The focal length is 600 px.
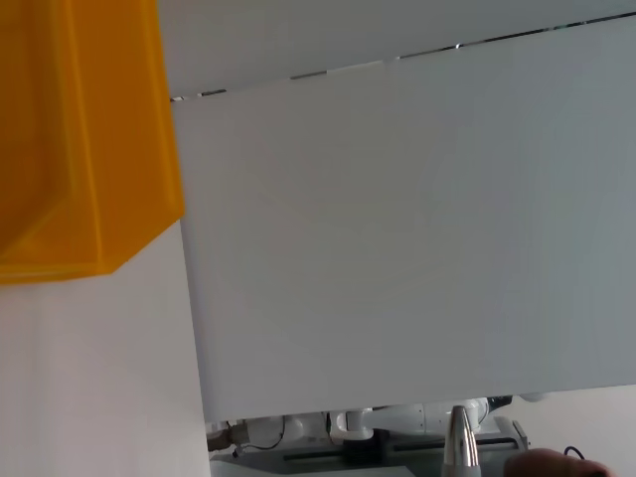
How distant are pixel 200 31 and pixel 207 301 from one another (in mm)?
319

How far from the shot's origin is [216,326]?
0.734m

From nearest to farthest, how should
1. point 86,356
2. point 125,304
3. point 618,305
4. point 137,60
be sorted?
point 137,60 < point 86,356 < point 125,304 < point 618,305

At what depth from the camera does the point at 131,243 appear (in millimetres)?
417

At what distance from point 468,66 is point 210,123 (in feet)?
1.018

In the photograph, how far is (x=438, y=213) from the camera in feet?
2.262

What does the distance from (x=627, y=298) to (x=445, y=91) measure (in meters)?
0.298

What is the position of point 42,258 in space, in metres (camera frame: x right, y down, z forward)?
(-0.160, 0.011, 0.363)

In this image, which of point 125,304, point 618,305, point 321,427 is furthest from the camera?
point 321,427

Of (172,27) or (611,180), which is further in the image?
(611,180)

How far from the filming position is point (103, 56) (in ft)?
1.371

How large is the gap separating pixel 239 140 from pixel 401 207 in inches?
8.33

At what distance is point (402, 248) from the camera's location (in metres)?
0.696

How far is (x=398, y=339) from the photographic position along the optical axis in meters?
0.696

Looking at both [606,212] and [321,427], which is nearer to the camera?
[606,212]

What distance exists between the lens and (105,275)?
54.0 cm

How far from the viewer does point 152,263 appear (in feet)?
2.097

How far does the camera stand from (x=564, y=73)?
666mm

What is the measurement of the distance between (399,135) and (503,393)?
312mm

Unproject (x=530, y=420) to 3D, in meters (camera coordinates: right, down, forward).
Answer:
(0.763, 0.626, 2.124)

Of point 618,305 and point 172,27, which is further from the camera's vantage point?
point 618,305

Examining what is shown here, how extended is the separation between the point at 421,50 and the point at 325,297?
302mm

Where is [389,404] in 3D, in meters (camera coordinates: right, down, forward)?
(0.090, 0.189, 0.701)
